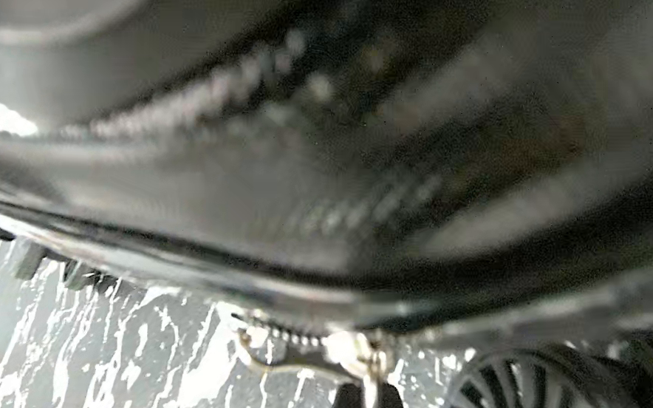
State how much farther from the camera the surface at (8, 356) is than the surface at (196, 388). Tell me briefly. Estimated 6.3 inches.
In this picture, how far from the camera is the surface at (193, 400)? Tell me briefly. Somewhere near 10.0 inches.
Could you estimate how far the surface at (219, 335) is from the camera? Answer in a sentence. Its depth is about 10.1 inches.
